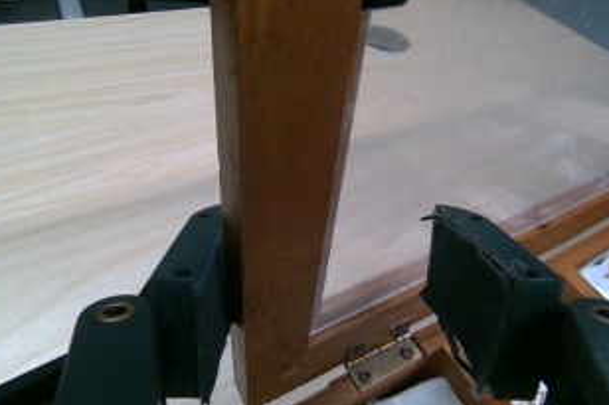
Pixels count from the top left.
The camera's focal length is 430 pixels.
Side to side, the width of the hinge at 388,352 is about 1.1 centimeters.
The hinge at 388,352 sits 12.7 centimeters from the camera.
